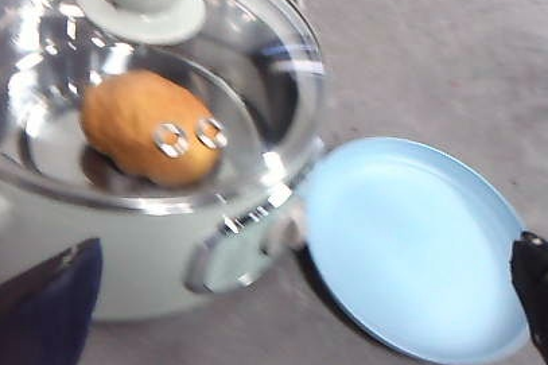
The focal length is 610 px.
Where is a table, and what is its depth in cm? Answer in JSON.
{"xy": [435, 10], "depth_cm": 75.8}
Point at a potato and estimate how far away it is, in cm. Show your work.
Location: (148, 127)
Edge pixels: (83, 94), (218, 162)
Apparent size = sqrt((218 - 83)^2 + (162 - 94)^2) = 151 px
Physical size: about 9.5 cm
Distance from the camera = focal length * physical size / apparent size = 610 * 9.5 / 151 = 38.4 cm
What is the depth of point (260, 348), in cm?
40.8
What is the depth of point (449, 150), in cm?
59.4
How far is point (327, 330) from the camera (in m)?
0.430
